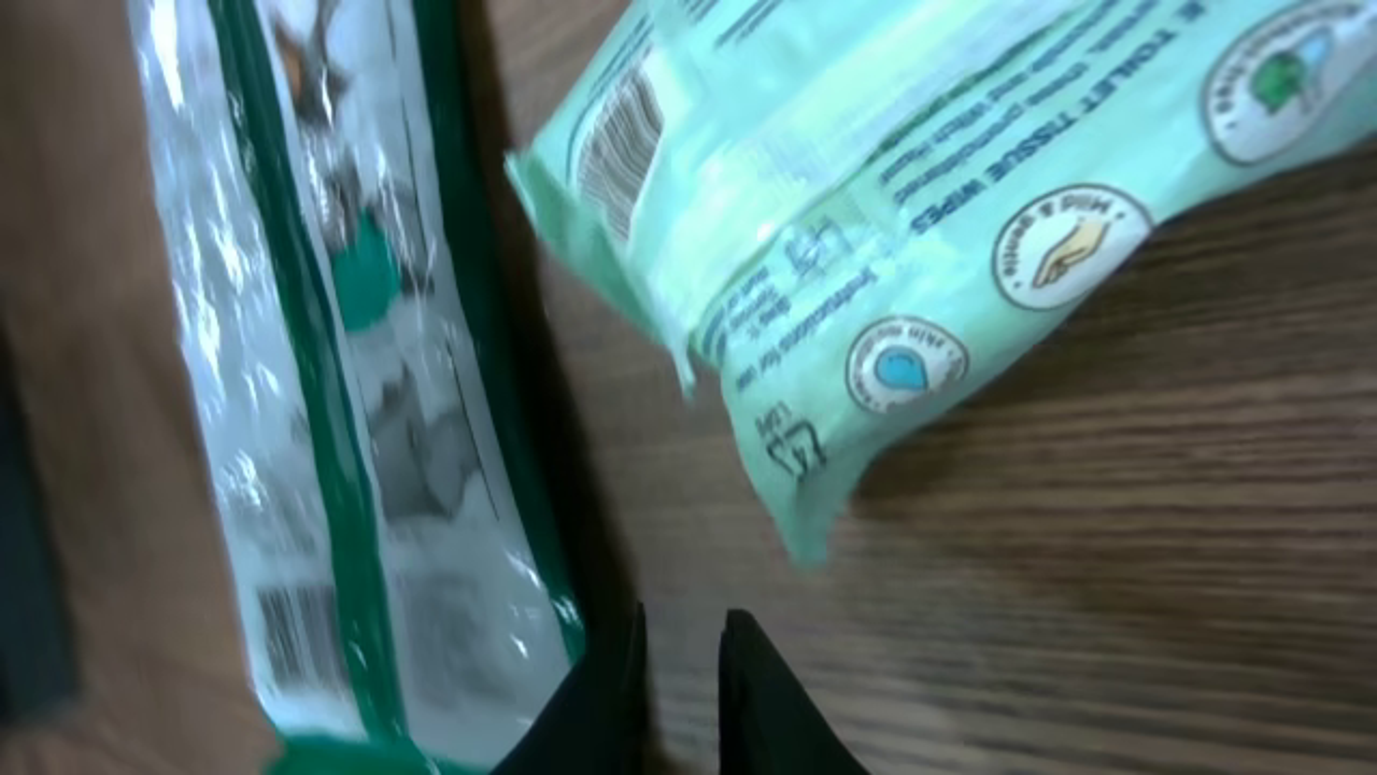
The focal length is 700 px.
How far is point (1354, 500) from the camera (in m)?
0.08
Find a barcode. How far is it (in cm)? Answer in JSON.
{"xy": [618, 147], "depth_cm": 9.8}
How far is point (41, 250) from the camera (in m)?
0.31
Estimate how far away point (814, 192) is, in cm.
8.1
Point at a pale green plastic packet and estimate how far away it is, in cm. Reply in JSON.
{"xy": [844, 184], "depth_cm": 7.9}
